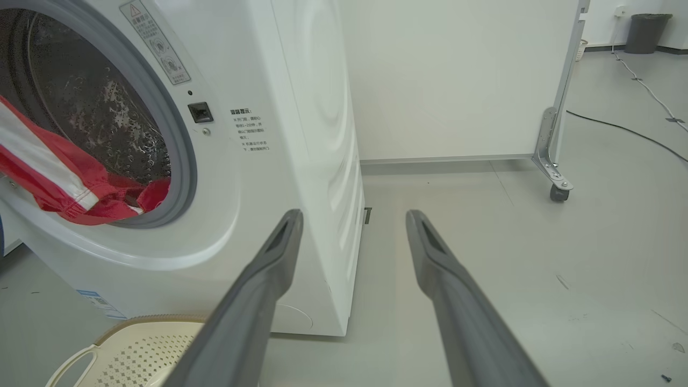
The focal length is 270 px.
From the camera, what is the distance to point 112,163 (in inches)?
17.78

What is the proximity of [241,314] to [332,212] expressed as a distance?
14.97 inches

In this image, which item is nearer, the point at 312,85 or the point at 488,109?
the point at 312,85

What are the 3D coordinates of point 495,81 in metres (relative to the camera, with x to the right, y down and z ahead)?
(0.463, -0.385, 0.752)

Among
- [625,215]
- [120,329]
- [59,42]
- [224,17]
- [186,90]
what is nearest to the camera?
[224,17]

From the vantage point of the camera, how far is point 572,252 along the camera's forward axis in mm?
601

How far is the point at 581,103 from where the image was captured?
1.424 meters

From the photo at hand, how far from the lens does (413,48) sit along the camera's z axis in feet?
2.428

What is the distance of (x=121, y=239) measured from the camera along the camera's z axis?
1.445ft

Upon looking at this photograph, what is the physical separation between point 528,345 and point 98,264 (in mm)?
791

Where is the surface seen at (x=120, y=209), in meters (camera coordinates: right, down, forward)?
(-0.269, -0.003, 0.319)

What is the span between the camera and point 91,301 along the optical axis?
57.5cm

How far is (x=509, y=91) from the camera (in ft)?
2.499

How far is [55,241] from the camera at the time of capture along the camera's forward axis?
0.450 m

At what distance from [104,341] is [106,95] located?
41.5 cm

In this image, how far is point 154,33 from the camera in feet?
0.788

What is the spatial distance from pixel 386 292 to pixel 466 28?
72.8cm

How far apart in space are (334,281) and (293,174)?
8.47 inches

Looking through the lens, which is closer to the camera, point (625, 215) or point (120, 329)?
point (120, 329)

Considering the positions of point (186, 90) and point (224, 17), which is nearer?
point (224, 17)

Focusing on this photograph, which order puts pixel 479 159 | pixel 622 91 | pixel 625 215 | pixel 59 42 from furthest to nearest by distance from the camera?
pixel 622 91, pixel 479 159, pixel 625 215, pixel 59 42

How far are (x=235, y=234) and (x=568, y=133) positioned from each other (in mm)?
1394

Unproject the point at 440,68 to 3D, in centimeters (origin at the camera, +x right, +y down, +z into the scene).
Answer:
(29.9, -42.3, 75.8)
